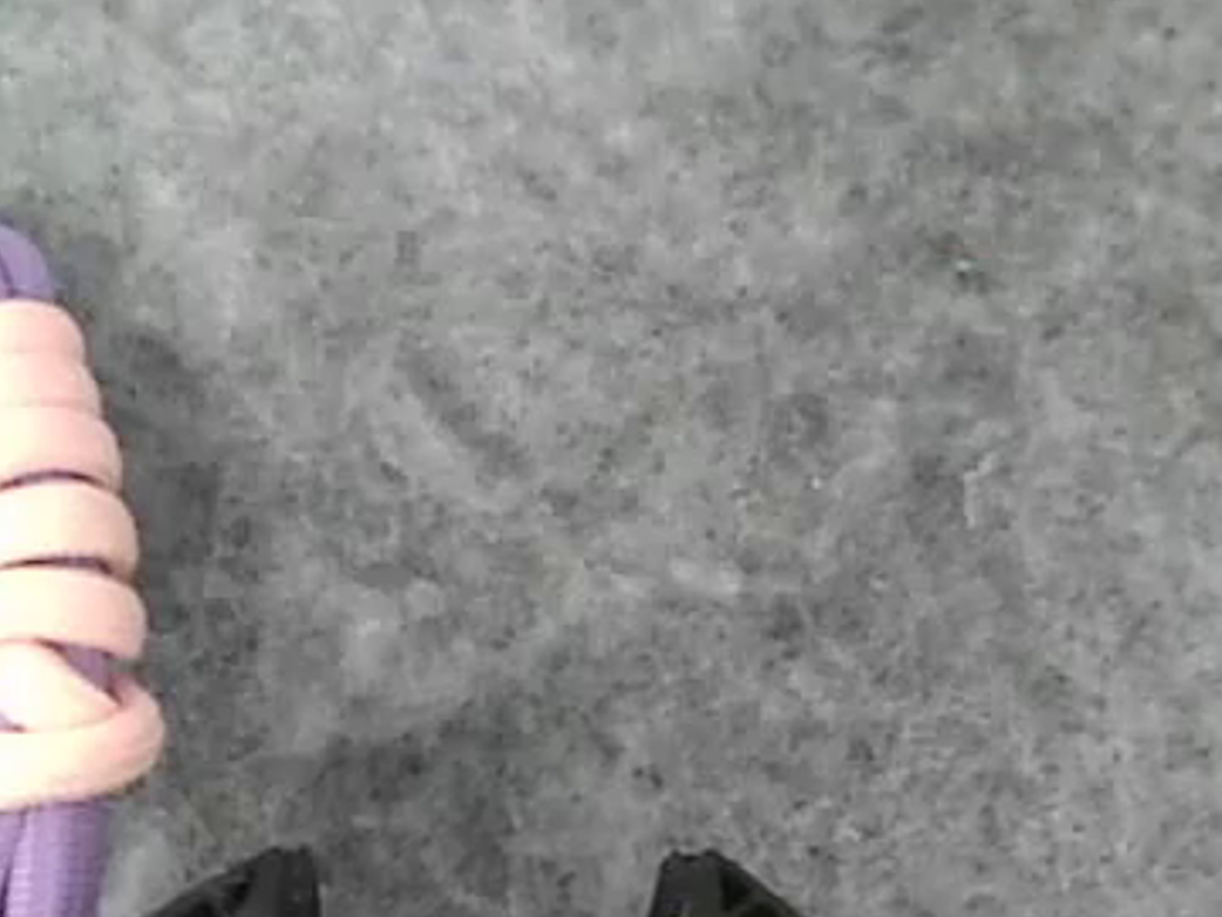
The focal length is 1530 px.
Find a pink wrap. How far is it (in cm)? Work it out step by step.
Pixel: (39, 572)
Edges: (8, 303), (57, 800)
Apparent span = √((57 - 8)² + (800 - 303)²) = 499 px
Actual span ≈ 4.0 cm
Depth = focal length · actual span / apparent span = 1530 · 4.0 / 499 = 12.3 cm
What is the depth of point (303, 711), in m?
0.137
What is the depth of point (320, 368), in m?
0.141
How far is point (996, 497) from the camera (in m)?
0.142
